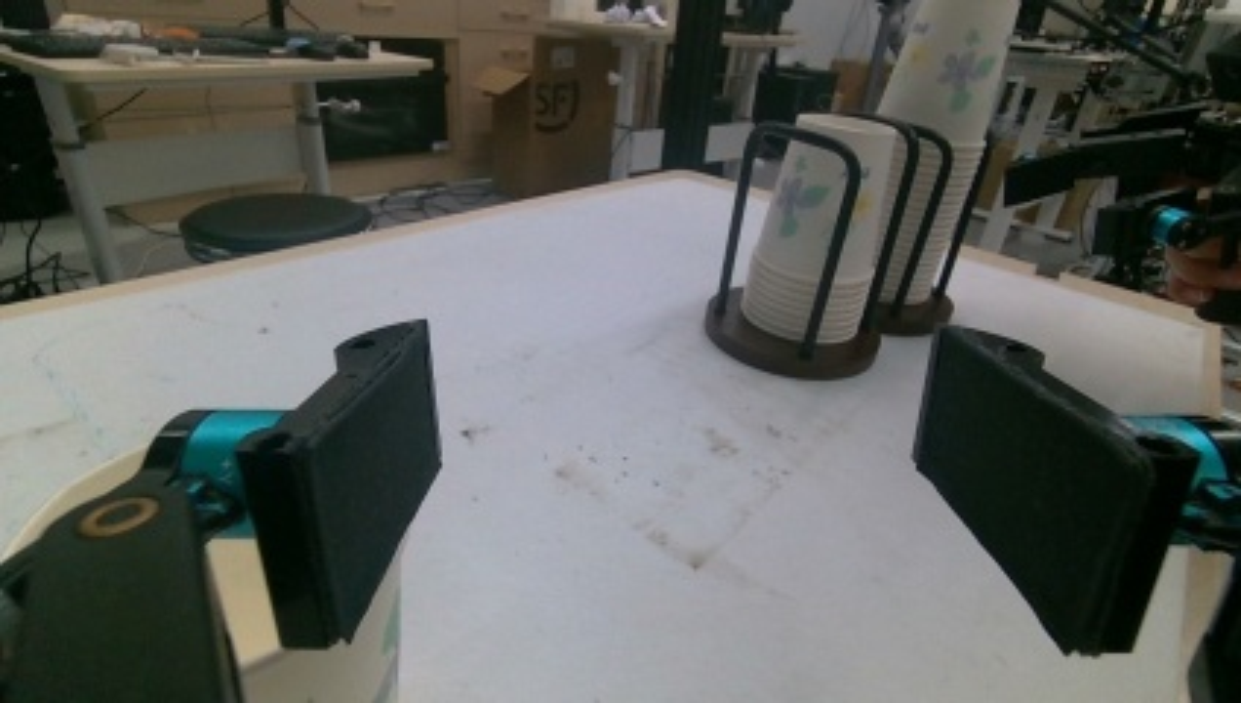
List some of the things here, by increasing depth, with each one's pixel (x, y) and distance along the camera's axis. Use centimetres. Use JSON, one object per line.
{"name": "white desk", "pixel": [619, 508], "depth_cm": 25.7}
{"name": "paper cup", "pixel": [797, 238], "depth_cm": 35.1}
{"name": "black wire cup holder", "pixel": [815, 361], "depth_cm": 35.8}
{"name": "paper cup", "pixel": [946, 77], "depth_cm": 36.9}
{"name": "black wire cup holder", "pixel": [891, 317], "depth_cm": 42.0}
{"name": "black round stool", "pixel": [253, 224], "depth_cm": 109.1}
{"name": "white desk", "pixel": [98, 177], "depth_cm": 154.5}
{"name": "white desk", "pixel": [633, 147], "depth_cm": 234.4}
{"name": "cardboard box", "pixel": [551, 121], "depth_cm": 257.6}
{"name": "cardboard box", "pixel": [853, 77], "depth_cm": 425.1}

